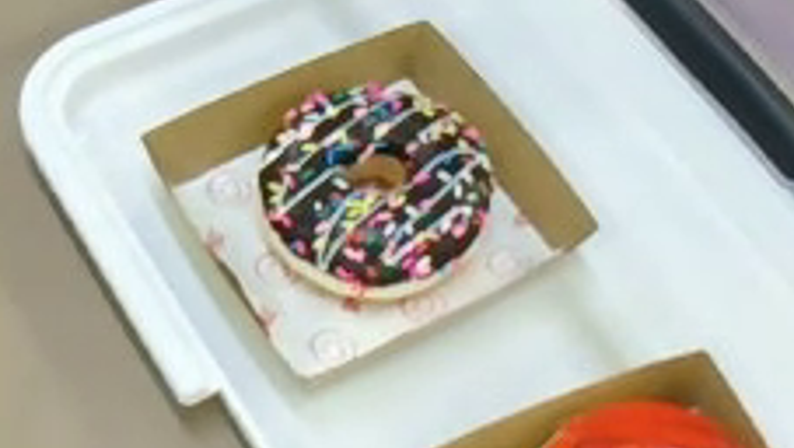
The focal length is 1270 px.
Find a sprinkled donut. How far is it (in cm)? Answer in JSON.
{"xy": [376, 176], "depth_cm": 49.9}
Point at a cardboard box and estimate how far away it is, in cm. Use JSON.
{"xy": [236, 124], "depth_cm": 52.1}
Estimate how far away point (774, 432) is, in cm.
50.0
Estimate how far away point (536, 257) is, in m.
0.503
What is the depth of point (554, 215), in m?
0.512
